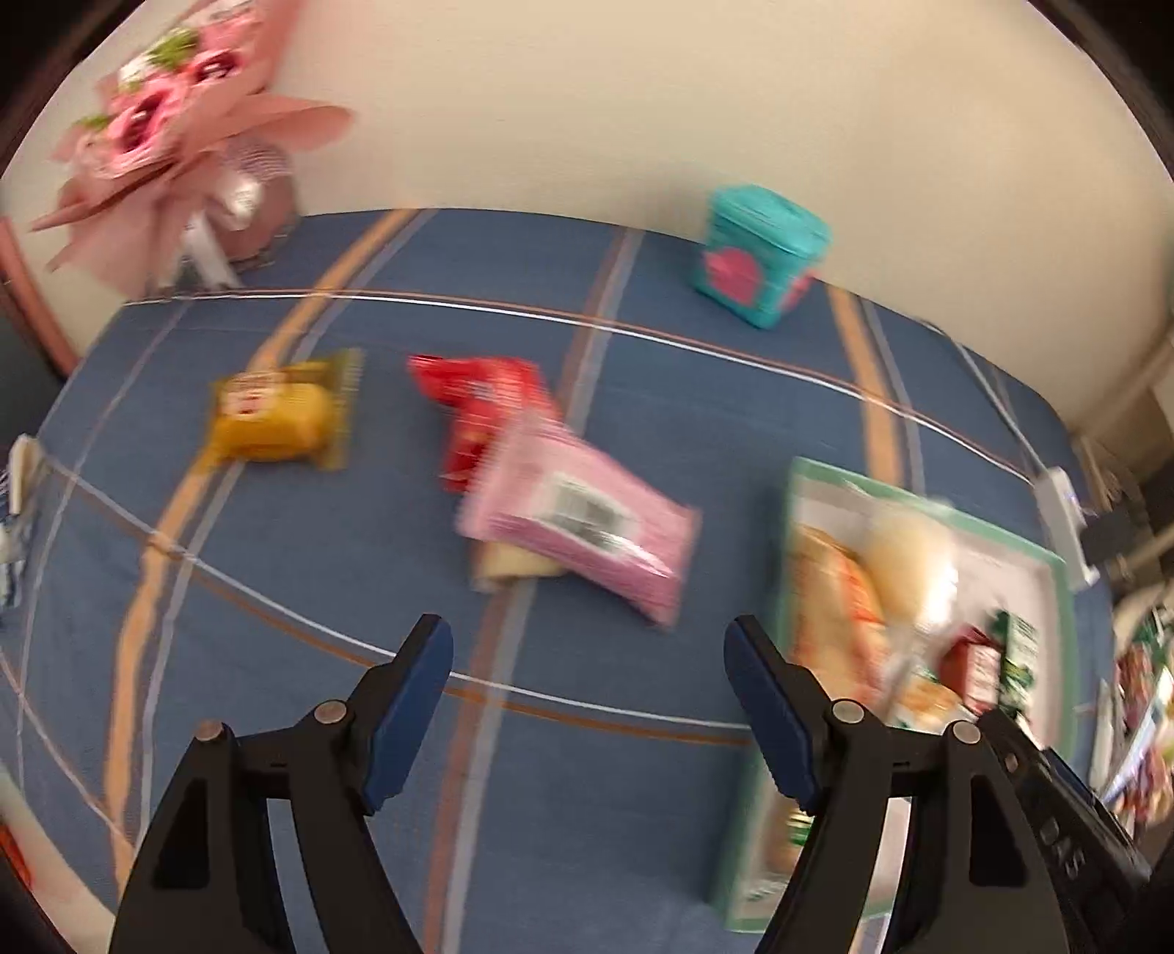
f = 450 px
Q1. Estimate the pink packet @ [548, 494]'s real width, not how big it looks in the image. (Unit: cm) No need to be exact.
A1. Best guess: 5 centimetres.

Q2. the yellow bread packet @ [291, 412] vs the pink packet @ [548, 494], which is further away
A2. The yellow bread packet sits farther back.

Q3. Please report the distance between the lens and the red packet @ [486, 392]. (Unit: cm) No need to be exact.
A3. Roughly 20 centimetres from the viewpoint.

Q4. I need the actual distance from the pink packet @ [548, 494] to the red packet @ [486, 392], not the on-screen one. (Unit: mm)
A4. Just about 71 millimetres.

